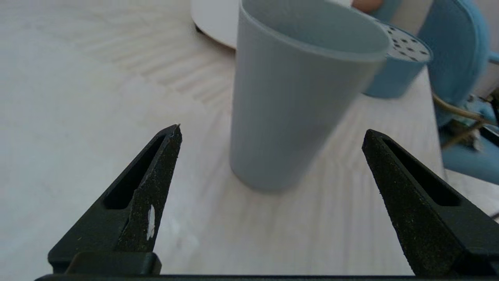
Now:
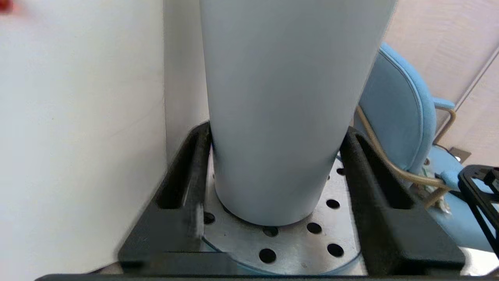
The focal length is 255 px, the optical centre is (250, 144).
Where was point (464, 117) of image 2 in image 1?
out of view
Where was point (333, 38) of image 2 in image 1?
out of view
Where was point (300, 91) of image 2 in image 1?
out of view
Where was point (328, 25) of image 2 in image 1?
out of view
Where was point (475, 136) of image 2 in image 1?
out of view
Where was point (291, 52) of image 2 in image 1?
out of view
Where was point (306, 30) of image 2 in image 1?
out of view
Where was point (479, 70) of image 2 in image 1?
out of view
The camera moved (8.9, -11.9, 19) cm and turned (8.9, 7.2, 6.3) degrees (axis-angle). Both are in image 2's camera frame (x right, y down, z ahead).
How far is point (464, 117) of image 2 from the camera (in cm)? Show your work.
In image 1: out of view, so can't triangulate
Depth by eye ≈ 130.2 cm
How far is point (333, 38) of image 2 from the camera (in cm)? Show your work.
In image 1: out of view, so can't triangulate
Depth by eye ≈ 7.0 cm
